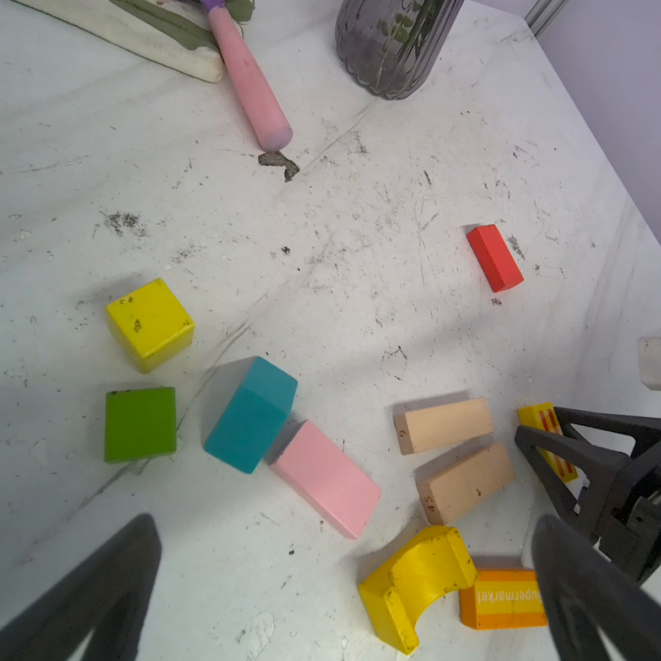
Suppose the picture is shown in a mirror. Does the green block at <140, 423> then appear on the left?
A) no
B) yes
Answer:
A
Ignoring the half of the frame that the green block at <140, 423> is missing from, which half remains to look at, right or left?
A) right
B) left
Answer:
B
